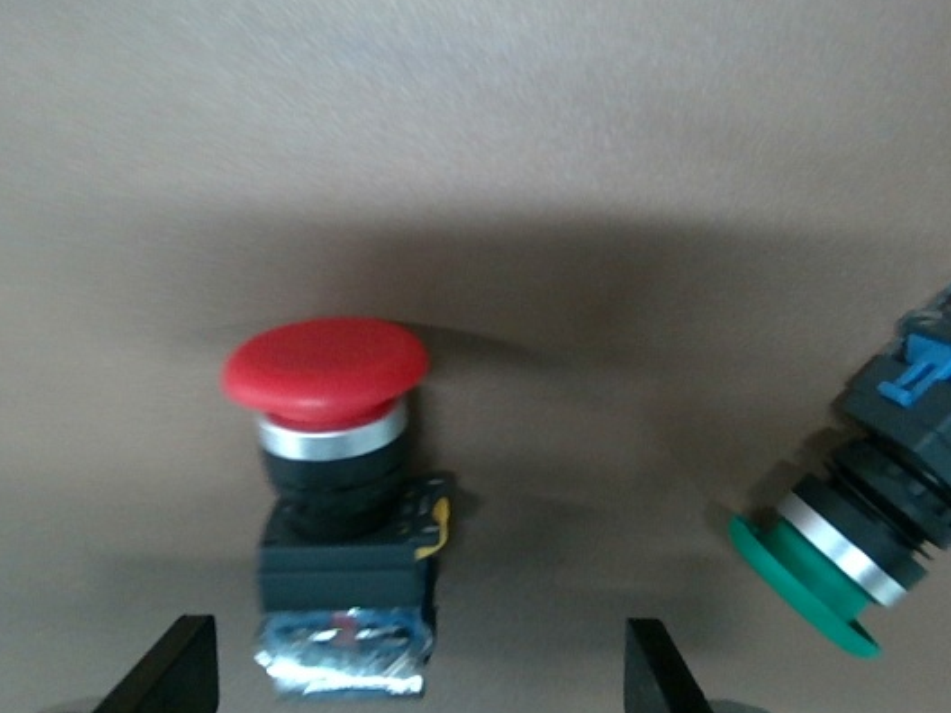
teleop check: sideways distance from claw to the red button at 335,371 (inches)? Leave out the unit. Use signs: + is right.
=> -0.6
